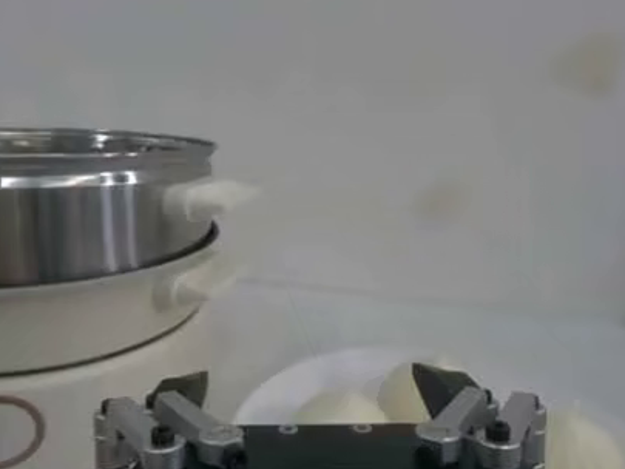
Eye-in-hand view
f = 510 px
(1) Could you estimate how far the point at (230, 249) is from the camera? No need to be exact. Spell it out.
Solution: seventy-four centimetres
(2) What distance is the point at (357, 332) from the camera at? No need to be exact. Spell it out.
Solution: sixty-one centimetres
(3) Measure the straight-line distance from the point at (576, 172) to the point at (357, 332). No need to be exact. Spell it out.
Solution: thirty-four centimetres
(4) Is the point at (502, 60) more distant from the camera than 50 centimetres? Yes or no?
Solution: yes
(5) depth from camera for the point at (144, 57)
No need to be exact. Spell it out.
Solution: seventy-one centimetres
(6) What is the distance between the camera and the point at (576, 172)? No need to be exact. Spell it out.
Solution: sixty-five centimetres
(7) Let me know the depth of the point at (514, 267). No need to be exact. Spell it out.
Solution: sixty-nine centimetres
